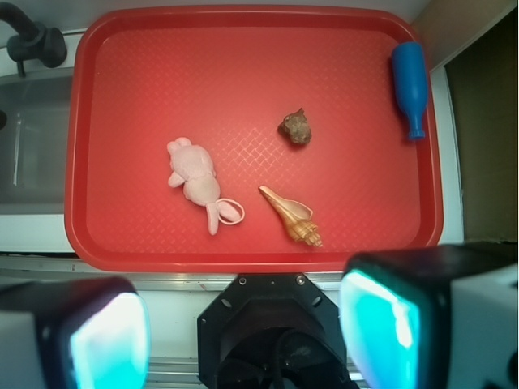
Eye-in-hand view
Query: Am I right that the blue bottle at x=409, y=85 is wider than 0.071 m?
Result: No
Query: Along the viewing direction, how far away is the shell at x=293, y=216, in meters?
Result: 0.272 m
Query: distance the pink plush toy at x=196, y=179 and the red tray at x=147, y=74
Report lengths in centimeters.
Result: 14.5 cm
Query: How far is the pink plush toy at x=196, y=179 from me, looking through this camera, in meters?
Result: 0.259 m
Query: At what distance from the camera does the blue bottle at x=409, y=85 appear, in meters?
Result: 0.282 m
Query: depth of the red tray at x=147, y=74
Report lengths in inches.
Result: 11.8 in
